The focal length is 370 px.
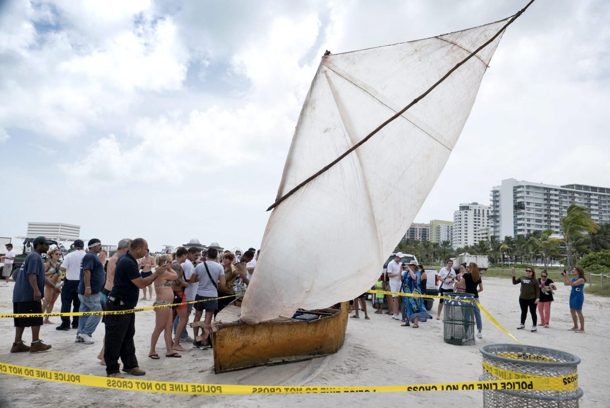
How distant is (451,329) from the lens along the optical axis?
8.84 m

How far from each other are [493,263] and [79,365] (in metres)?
80.6

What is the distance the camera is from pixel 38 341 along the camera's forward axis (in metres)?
6.75

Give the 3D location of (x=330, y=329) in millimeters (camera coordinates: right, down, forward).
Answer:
(479, 2377, 6992)

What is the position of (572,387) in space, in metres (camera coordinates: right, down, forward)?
(2.60, 1.78, 3.57)

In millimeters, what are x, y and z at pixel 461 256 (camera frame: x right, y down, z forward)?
(21803, 7314, 51344)

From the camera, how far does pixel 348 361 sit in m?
6.82

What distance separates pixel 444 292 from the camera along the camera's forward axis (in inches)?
424

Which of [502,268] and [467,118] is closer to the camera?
[467,118]

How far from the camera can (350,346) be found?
26.1 feet

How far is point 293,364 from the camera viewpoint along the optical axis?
6.34 meters

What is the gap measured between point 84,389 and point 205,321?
6.26 feet

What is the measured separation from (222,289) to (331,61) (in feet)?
16.6

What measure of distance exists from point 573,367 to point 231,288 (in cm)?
629

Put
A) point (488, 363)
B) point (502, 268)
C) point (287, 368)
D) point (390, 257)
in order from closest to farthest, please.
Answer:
point (488, 363)
point (287, 368)
point (390, 257)
point (502, 268)

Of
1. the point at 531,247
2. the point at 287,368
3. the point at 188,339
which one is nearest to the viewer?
the point at 287,368

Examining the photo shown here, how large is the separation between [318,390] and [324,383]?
1.88 metres

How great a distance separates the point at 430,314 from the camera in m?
12.8

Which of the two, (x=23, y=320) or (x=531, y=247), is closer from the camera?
(x=23, y=320)

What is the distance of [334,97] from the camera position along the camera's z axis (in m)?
6.24

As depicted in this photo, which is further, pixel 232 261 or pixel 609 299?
pixel 609 299

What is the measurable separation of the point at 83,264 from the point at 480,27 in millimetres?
8629

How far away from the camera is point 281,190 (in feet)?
19.4
